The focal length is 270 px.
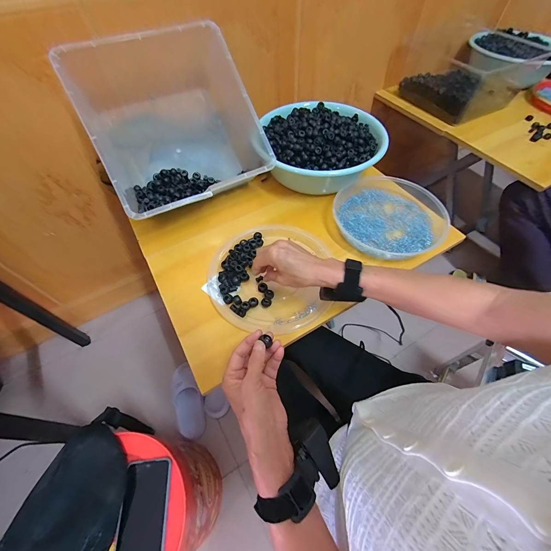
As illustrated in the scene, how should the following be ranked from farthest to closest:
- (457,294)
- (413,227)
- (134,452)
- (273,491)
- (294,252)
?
(413,227)
(134,452)
(294,252)
(457,294)
(273,491)

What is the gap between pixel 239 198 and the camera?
64.8cm

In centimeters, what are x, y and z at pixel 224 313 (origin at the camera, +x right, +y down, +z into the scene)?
(-8.9, 6.7, 47.0)

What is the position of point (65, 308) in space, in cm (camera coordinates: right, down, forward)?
(-70.3, 11.2, 90.2)

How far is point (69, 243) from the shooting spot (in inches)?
29.54

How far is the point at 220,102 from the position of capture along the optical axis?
590mm

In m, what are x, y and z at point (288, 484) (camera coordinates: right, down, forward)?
(0.013, 0.212, 0.273)

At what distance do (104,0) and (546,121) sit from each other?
1.11m

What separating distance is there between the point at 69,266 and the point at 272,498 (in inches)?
33.68

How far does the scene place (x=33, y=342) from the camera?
3.164ft

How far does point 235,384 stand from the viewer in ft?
1.07

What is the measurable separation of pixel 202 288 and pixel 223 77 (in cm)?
41.9

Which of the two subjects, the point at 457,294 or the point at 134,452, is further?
the point at 134,452

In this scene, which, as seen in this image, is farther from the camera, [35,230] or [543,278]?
[543,278]

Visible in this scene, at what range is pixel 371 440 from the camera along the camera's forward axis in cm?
31.2

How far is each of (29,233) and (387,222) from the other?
853mm

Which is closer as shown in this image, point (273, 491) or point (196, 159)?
point (273, 491)

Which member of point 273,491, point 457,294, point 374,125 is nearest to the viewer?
point 273,491

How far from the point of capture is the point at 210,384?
408 mm

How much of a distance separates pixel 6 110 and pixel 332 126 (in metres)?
0.64

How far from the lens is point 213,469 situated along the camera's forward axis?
0.70 metres

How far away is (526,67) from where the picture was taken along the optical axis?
0.80 meters

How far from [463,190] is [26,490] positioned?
2081 millimetres
